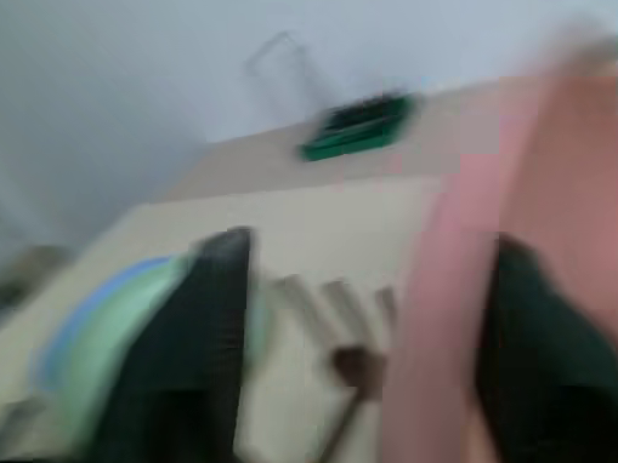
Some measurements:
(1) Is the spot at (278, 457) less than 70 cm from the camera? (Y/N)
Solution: Y
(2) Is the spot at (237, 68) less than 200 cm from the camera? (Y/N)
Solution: Y
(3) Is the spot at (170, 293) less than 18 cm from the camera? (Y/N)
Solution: Y
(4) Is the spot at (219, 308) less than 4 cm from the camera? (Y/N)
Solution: N
